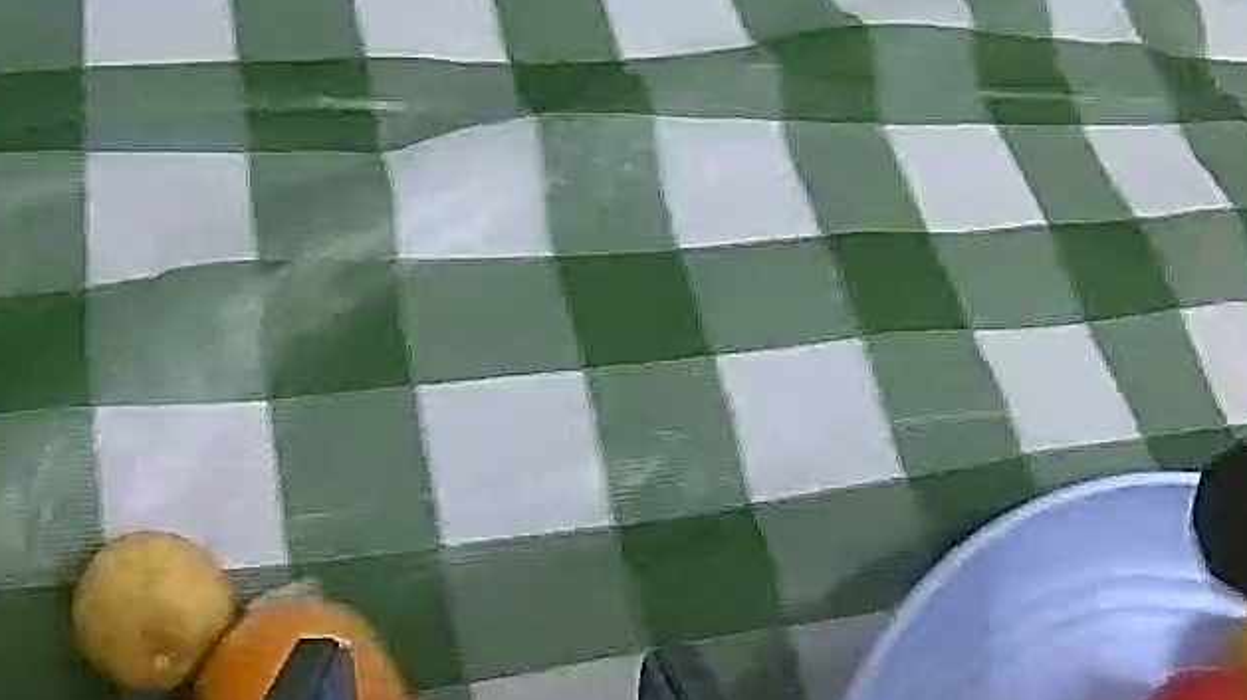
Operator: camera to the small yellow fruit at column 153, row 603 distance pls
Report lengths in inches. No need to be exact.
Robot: 9 inches.
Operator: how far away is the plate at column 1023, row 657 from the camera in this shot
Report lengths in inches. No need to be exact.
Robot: 10 inches.
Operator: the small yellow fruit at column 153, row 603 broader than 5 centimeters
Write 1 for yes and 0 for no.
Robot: 0
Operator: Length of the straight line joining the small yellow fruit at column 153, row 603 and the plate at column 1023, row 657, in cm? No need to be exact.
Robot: 16 centimeters.
